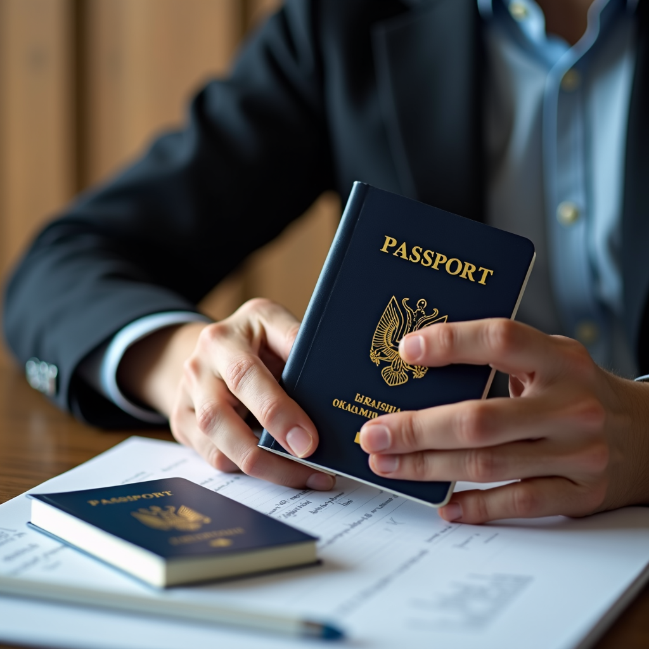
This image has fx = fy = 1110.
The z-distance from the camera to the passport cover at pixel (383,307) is 476 millimetres.
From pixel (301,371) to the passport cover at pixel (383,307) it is 46 millimetres.
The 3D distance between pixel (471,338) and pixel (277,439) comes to 95 millimetres.
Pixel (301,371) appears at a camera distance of 484 millimetres.
